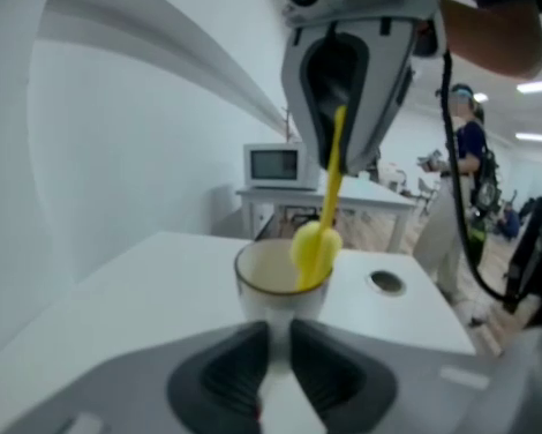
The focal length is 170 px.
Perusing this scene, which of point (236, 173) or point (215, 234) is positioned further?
point (236, 173)

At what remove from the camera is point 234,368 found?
0.065 metres

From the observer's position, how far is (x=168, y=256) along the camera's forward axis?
307 millimetres

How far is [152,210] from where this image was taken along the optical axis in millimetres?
606

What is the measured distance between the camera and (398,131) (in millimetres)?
4127

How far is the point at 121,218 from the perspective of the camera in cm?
47.1

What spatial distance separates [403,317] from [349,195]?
0.819m

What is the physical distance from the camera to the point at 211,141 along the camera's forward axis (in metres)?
0.983

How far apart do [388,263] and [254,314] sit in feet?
0.986

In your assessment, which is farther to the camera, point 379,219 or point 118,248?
point 379,219

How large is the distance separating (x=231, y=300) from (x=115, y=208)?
20.51 inches

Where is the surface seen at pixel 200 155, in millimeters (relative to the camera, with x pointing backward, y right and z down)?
(-886, -380, -336)

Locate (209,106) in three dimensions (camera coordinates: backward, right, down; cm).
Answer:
(-90.4, -35.6, -64.3)

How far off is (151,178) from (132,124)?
0.208 meters

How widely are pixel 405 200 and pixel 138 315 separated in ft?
3.916

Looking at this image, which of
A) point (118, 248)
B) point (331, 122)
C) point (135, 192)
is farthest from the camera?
point (135, 192)

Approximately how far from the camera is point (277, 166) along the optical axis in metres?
0.971

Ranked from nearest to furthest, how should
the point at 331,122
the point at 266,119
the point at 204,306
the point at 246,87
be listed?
the point at 331,122 < the point at 204,306 < the point at 246,87 < the point at 266,119

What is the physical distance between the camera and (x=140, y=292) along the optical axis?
0.689 ft

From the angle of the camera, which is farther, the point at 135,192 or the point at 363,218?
the point at 363,218

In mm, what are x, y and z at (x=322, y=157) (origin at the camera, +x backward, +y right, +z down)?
(-113, 34, -41)

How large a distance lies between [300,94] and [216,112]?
1103mm

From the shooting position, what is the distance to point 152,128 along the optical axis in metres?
0.562
